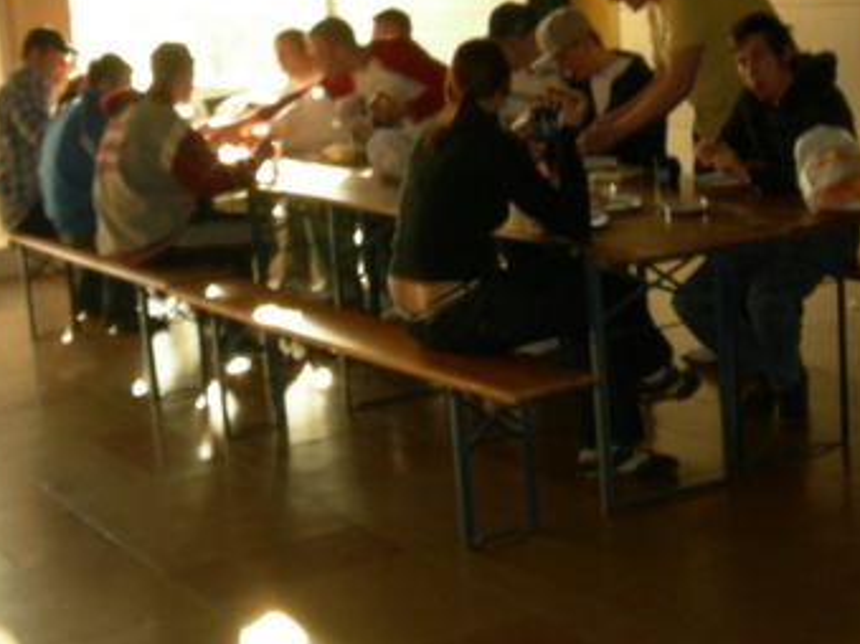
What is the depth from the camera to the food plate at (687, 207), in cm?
502.3
